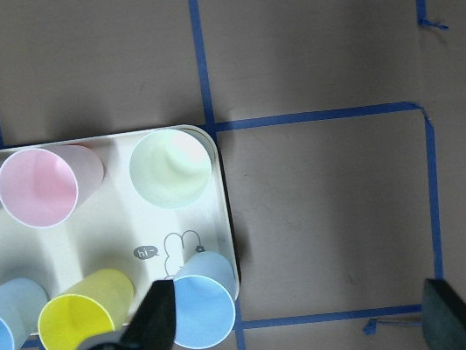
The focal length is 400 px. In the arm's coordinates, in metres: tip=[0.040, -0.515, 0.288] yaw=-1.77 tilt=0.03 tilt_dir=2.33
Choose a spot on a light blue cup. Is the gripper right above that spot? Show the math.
Light blue cup: pixel (215, 319)
Where the gripper would land: (287, 158)
Offset right in the image ~ -0.078 m
Offset up in the image ~ -0.163 m
Image right, in the arm's axes = (cos(yaw), sin(yaw)) = (cos(-1.77), sin(-1.77)) = (-0.198, -0.980)
Image up, in the arm's axes = (-sin(yaw), cos(yaw)) = (0.980, -0.198)
Move = offset right * image right + offset up * image up = -0.078 * (-0.198, -0.980) + (-0.163) * (0.980, -0.198) = (-0.144, 0.109) m
Target = tip + move = (0.040, -0.515) + (-0.144, 0.109) = (-0.104, -0.406) m
Distance to move = sqrt((-0.144)**2 + 0.109**2) = 0.181 m
Lined up (within 0.02 m)? 0.181 >= 0.02, so no
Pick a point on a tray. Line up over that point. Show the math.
Tray: pixel (116, 231)
Where the gripper would land: (287, 158)
Offset right in the image ~ -0.197 m
Offset up in the image ~ -0.083 m
Image right, in the arm's axes = (cos(yaw), sin(yaw)) = (cos(-1.77), sin(-1.77)) = (-0.198, -0.980)
Image up, in the arm's axes = (-sin(yaw), cos(yaw)) = (0.980, -0.198)
Move = offset right * image right + offset up * image up = -0.197 * (-0.198, -0.980) + (-0.083) * (0.980, -0.198) = (-0.042, 0.209) m
Target = tip + move = (0.040, -0.515) + (-0.042, 0.209) = (-0.002, -0.306) m
Distance to move = sqrt((-0.042)**2 + 0.209**2) = 0.213 m
Already lined up (within 0.02 m)? 0.213 >= 0.02, so no
